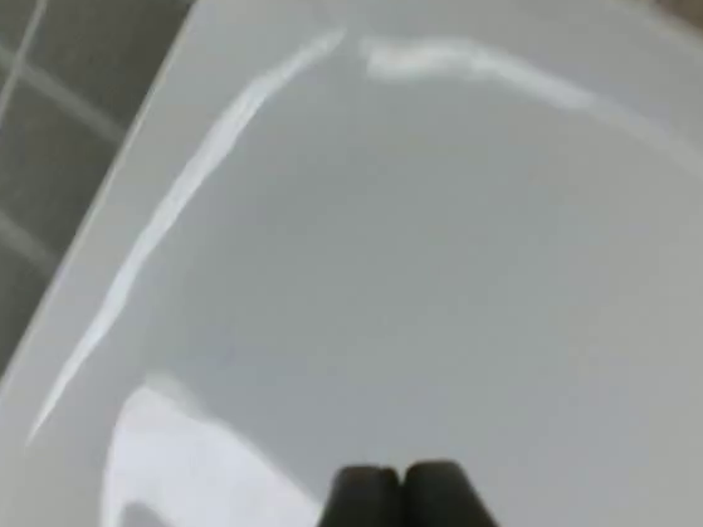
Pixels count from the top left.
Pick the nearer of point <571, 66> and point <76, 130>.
point <571, 66>
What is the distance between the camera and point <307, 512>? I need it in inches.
11.3 inches
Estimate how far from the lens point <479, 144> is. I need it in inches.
10.1 inches
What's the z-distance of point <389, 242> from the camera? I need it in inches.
10.7 inches
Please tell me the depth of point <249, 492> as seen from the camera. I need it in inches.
11.5 inches
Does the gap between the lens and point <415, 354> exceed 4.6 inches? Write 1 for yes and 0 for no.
1
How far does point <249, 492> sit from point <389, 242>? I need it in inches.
3.0 inches
